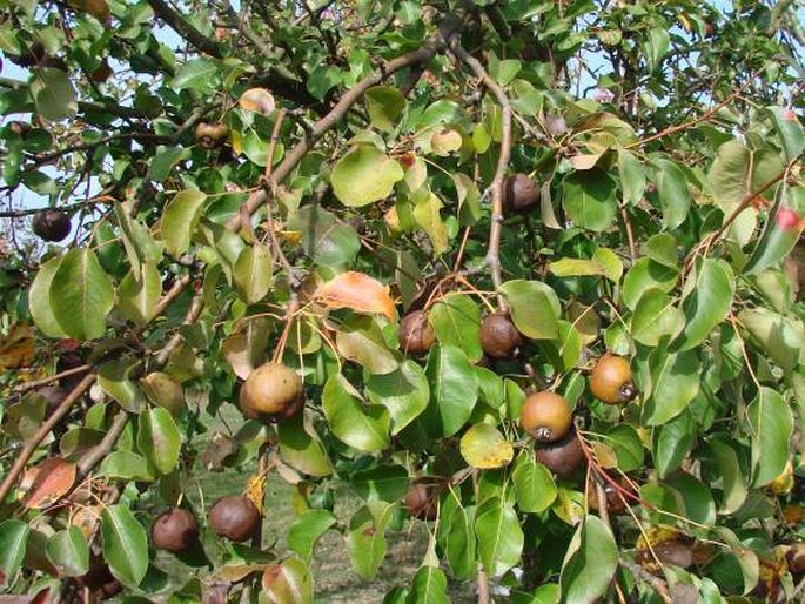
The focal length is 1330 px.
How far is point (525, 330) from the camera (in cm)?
82.3
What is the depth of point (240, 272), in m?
0.792
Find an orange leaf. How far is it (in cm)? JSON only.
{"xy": [356, 294], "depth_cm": 79.4}
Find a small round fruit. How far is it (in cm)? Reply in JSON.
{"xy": [272, 393], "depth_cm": 78.8}
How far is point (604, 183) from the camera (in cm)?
98.1
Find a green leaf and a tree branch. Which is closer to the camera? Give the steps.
Green leaf: at (769, 435), depth ≈ 83.1 cm
Tree branch: at (500, 169), depth ≈ 92.9 cm
Depths: 83.1 < 92.9
Closer: green leaf
